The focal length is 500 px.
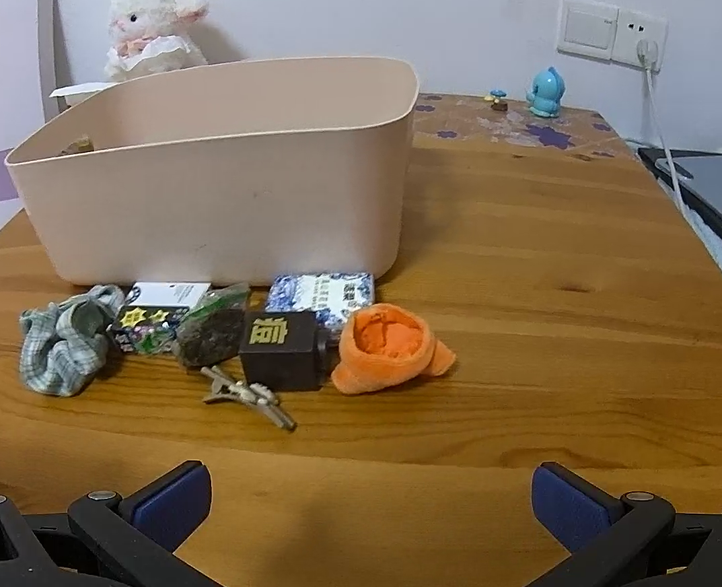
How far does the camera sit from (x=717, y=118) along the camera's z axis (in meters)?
0.62

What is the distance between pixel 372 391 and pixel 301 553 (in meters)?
0.09

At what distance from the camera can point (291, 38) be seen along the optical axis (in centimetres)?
64.5

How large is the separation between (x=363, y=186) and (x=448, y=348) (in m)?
0.10

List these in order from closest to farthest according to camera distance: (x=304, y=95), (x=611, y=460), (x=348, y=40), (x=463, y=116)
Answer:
(x=611, y=460), (x=304, y=95), (x=463, y=116), (x=348, y=40)

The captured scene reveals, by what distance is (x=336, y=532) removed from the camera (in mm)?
196

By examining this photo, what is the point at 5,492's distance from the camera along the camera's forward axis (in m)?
0.21

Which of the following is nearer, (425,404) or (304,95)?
(425,404)

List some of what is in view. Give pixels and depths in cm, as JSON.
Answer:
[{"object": "orange sock", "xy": [388, 349], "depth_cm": 25.9}, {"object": "plaid scrunchie", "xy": [61, 341], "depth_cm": 25.8}, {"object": "beige bin", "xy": [221, 194], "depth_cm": 26.9}, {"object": "blue-white packet", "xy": [323, 294], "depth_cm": 28.7}, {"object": "metal hair clip", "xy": [247, 396], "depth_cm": 23.8}, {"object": "dark cube", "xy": [280, 352], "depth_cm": 24.1}]

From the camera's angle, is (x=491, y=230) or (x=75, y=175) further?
(x=491, y=230)

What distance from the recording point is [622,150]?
0.53m

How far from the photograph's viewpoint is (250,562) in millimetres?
185

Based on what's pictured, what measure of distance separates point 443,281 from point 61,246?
0.27m

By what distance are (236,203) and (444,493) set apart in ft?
0.61

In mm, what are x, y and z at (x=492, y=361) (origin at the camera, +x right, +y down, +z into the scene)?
(73, 37, 272)

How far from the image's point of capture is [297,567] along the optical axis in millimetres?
183

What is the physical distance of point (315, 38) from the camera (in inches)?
25.40

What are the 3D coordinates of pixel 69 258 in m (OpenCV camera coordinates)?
(-0.207, -0.030, 0.315)
